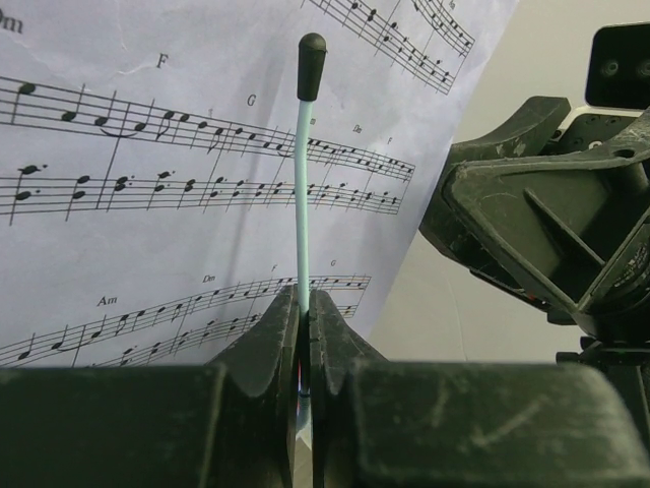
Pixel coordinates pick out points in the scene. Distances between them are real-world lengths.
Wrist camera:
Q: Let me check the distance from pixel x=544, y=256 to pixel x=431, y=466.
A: Around 0.171 metres.
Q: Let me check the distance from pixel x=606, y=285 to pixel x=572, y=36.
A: Around 0.427 metres.
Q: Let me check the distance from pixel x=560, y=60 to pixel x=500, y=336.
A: Around 0.340 metres.
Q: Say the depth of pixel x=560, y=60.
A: Around 0.503 metres.
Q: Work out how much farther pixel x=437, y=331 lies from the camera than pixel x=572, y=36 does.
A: Around 0.132 metres.
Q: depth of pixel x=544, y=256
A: Around 0.180 metres.
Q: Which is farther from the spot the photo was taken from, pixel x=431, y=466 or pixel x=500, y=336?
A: Pixel x=500, y=336.
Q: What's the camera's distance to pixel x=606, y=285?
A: Around 0.186 metres.
